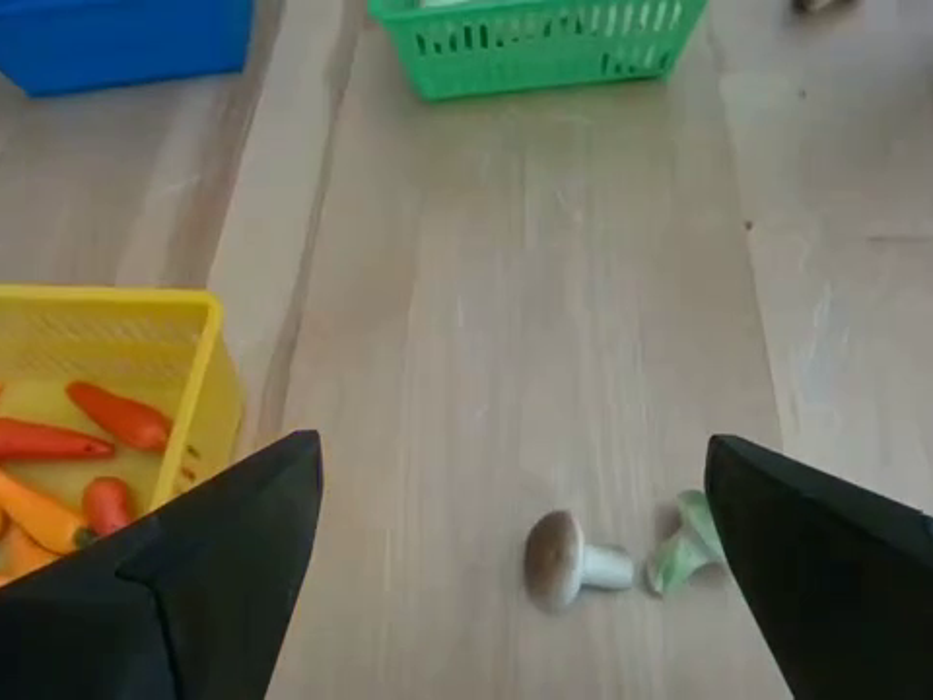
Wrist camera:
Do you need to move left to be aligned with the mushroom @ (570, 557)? No
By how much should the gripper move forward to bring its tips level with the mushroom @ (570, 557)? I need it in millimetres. The mushroom @ (570, 557): 60 mm.
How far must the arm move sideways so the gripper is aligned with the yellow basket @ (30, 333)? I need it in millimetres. About 171 mm left, I think.
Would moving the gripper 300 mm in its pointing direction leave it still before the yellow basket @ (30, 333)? No
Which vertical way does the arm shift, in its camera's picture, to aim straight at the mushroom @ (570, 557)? Down from the camera's view.
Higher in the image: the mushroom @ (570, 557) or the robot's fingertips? In the image, the robot's fingertips appear higher than the mushroom @ (570, 557).
